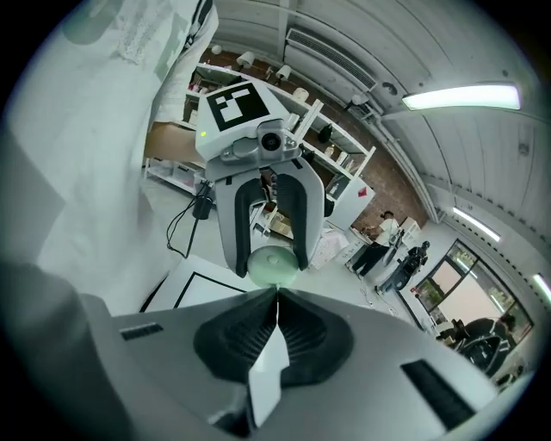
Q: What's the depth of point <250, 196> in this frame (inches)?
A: about 5.4 in
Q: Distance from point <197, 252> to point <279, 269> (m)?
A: about 1.487 m
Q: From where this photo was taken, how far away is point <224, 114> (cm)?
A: about 9.9 cm
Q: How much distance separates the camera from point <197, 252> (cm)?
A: about 127.3 cm
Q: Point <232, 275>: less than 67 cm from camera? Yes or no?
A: yes
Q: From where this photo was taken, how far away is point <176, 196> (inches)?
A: about 69.0 in
